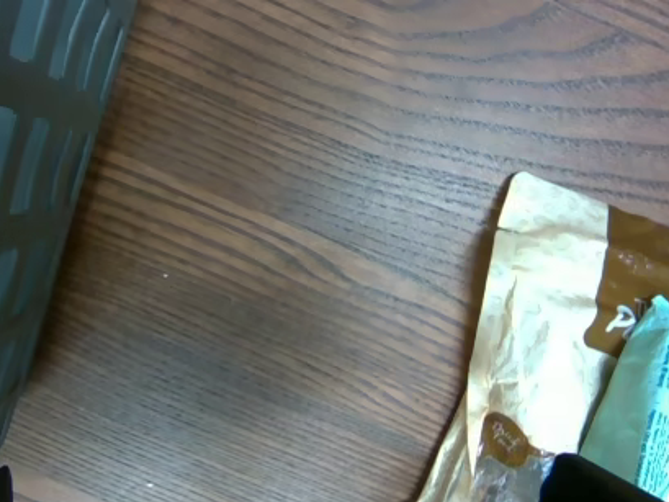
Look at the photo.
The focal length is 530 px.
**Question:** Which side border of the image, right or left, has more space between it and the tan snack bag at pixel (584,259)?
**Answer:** left

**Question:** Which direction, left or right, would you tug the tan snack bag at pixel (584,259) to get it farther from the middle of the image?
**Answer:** right

